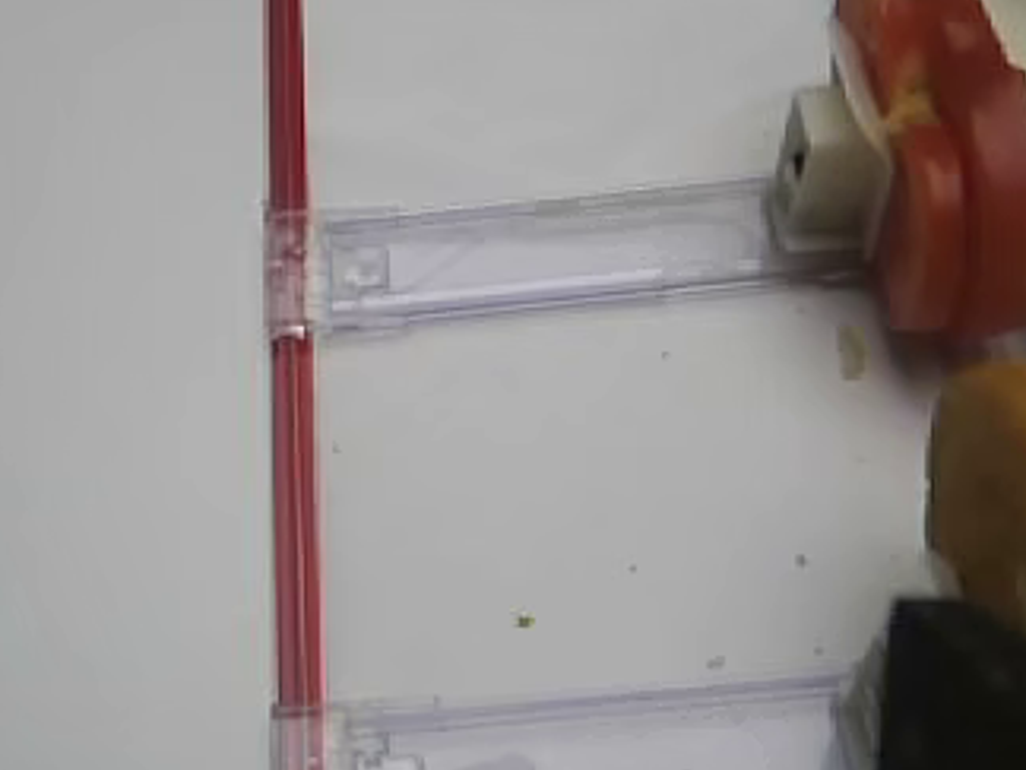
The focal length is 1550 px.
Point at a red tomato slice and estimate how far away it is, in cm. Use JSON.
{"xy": [923, 236], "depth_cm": 33.9}
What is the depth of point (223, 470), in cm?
38.1
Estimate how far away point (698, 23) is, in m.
0.448
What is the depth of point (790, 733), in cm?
33.3
